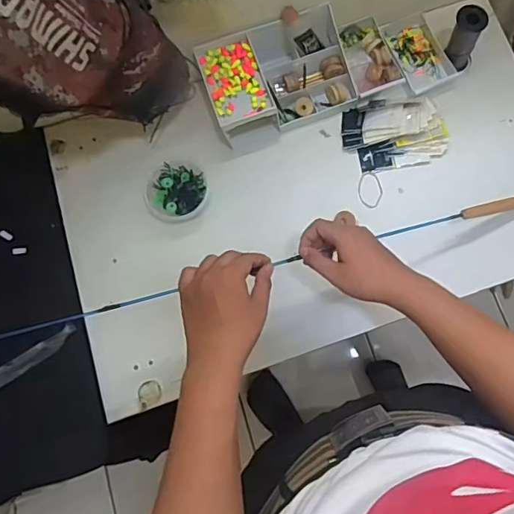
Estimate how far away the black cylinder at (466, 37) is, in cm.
80.8
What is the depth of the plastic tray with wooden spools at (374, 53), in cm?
84.2
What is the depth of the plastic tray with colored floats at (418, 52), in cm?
86.0
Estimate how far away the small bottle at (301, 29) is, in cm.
79.1
